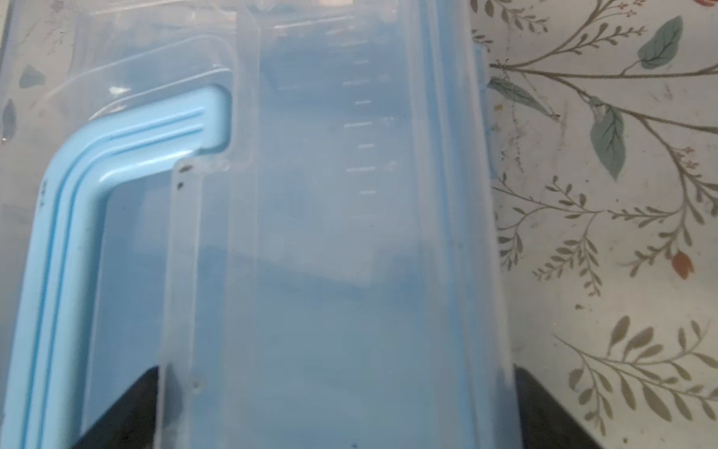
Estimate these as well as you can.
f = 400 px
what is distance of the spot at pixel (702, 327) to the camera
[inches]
7 in.
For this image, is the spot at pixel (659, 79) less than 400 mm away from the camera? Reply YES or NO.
YES.
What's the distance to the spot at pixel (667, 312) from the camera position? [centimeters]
19 cm.
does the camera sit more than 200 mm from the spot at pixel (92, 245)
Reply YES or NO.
NO.
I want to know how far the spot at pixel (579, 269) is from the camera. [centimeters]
20 cm.
